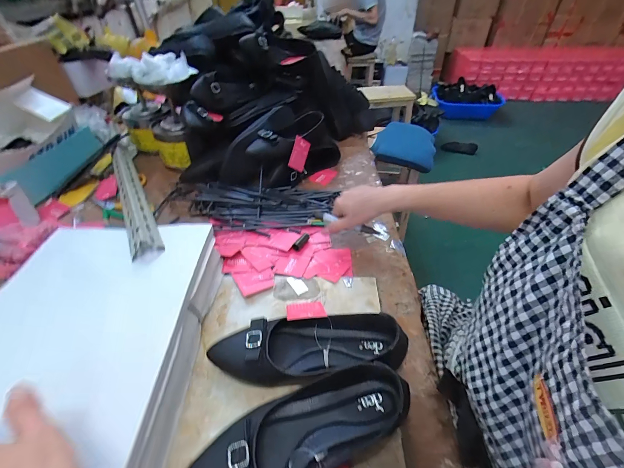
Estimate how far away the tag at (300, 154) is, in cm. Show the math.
Edge pixels: (303, 138), (295, 170)
Actual size across the line of sight ≈ 8.0 cm
Size in pixels = √((303 − 295)² + (170 − 138)²) = 33 px
Focal length ≈ 300 px
Distance from the camera = focal length × actual size / size in pixels = 300 × 8.0 / 33 = 72.7 cm
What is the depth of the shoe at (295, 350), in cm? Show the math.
Edge pixels: (207, 353), (409, 344)
Actual size across the line of sight ≈ 26.1 cm
Size in pixels = √((409 − 207)² + (353 − 344)²) = 202 px
Distance from the camera = focal length × actual size / size in pixels = 300 × 26.1 / 202 = 38.8 cm
